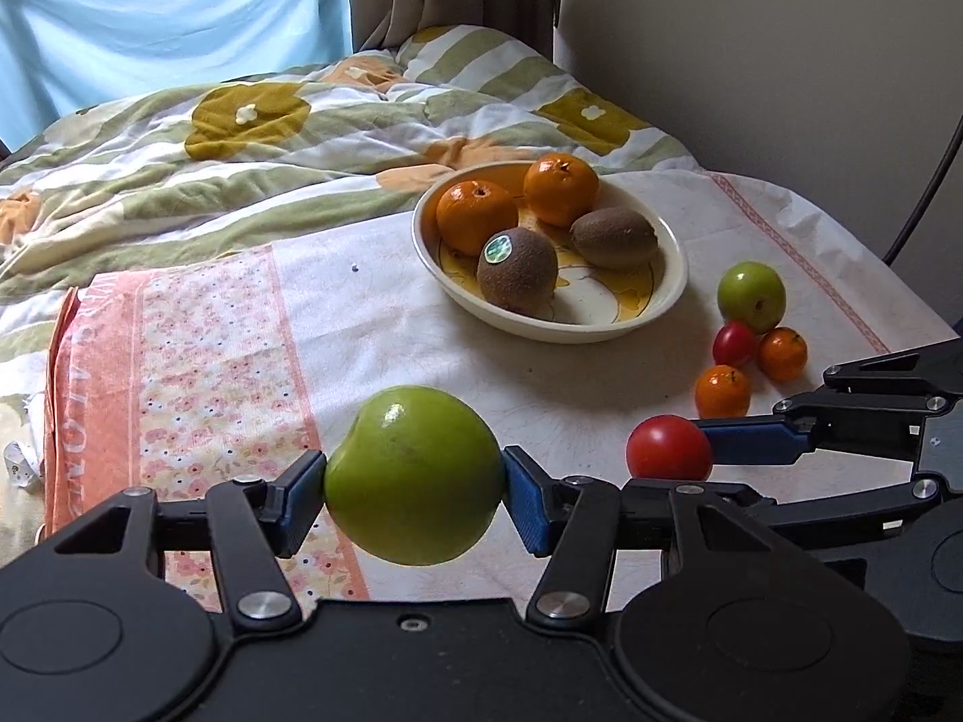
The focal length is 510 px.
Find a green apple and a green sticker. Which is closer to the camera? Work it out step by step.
Green apple: pixel (416, 475), depth ~ 12.1 cm
Green sticker: pixel (498, 246), depth ~ 31.1 cm
Compare the depths: 12.1 < 31.1
Answer: green apple
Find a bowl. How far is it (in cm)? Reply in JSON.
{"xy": [597, 304], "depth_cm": 33.2}
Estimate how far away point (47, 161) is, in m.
0.915
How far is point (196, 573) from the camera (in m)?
0.219
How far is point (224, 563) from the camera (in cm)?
7.2
